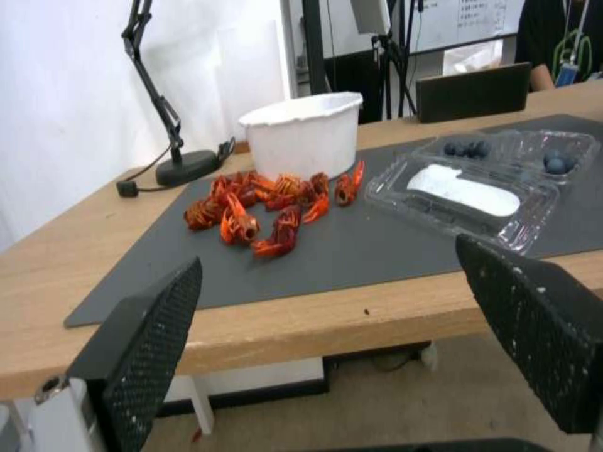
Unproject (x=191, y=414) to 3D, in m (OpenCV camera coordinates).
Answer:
(-0.426, 0.559, 1.226)

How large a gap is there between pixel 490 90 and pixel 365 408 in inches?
34.95

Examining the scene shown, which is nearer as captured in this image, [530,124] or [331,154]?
[331,154]

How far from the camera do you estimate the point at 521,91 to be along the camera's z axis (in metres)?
0.673

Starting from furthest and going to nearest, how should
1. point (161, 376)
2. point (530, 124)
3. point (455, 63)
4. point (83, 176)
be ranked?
1. point (83, 176)
2. point (455, 63)
3. point (530, 124)
4. point (161, 376)

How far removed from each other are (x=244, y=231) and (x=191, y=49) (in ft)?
1.933

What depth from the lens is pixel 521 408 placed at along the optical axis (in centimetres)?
104.5

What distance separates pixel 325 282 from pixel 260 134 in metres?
0.267

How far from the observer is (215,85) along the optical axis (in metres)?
0.819

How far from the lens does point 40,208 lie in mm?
924

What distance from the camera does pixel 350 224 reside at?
0.386 metres

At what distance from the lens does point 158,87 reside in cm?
82.1

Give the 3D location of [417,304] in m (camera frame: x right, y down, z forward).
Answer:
(0.101, 0.048, 0.255)

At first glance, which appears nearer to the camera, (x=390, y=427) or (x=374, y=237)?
(x=374, y=237)

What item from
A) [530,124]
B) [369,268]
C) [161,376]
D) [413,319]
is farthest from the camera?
[530,124]

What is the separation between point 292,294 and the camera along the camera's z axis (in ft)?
0.969

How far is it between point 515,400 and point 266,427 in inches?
35.59

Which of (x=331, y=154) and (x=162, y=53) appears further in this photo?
(x=162, y=53)

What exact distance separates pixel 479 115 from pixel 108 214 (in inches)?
32.38

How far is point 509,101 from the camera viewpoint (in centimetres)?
68.3

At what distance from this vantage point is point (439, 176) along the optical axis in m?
0.377

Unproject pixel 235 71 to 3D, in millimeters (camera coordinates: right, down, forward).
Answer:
(-155, -299, 773)

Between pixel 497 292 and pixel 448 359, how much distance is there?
134.3 cm
